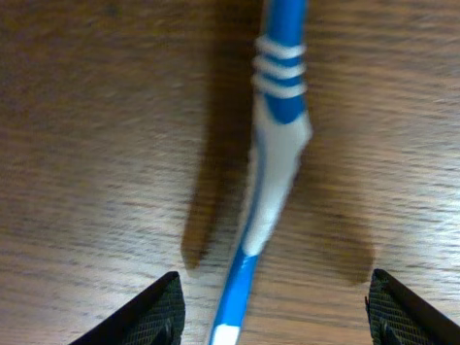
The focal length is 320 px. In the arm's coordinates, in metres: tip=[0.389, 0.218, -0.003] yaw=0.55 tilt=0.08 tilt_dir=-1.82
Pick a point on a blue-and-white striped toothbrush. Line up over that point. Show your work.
Blue-and-white striped toothbrush: at (282, 132)
Spot straight below the gripper: (275, 272)
Error right in the picture ≈ 0.002 m
Error up in the picture ≈ 0.051 m
Picture right, in the arm's axes = (cos(yaw), sin(yaw)) = (cos(0.55), sin(0.55)) = (0.853, 0.523)
Picture up, in the arm's axes = (-sin(yaw), cos(yaw)) = (-0.523, 0.853)
Move = error right × picture right + error up × picture up = 0.002 × (0.853, 0.523) + 0.051 × (-0.523, 0.853) = (-0.025, 0.045) m
New position = tip + move = (0.389, 0.218) + (-0.025, 0.045) = (0.364, 0.263) m
Distance to move = √((-0.025)² + 0.045²) = 0.051 m
Lined up before moving (within 0.02 m)? 0.051 ≥ 0.02, so no
